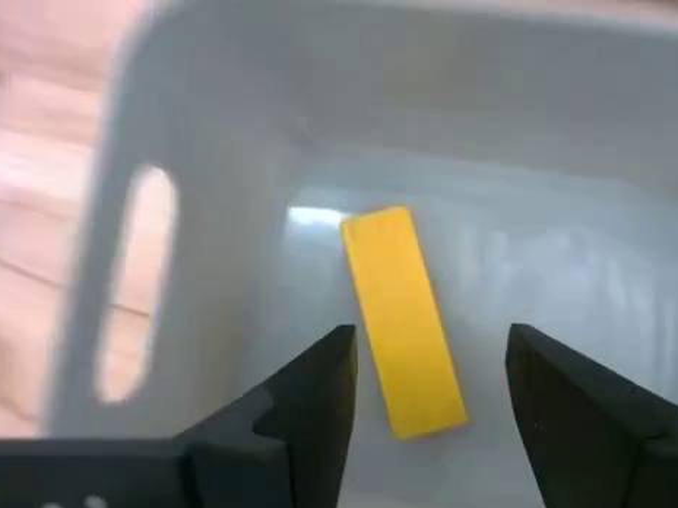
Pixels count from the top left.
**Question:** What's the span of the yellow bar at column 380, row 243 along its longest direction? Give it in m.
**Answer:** about 0.070 m

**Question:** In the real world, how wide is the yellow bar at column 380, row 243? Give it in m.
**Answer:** about 0.022 m

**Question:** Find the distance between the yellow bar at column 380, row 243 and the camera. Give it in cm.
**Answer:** about 15.2 cm

